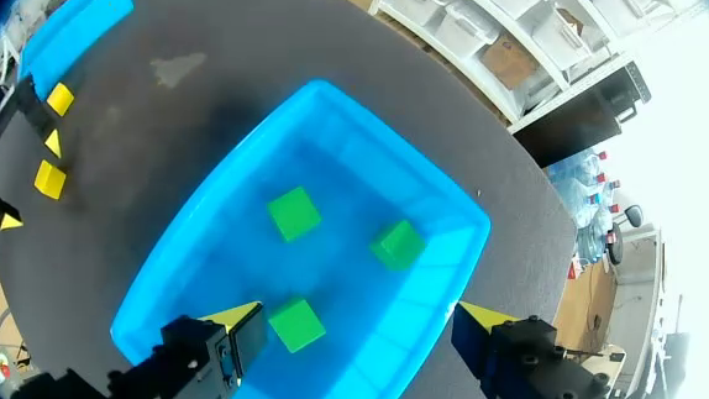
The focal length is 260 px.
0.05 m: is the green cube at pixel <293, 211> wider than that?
no

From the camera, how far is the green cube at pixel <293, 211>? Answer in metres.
0.174

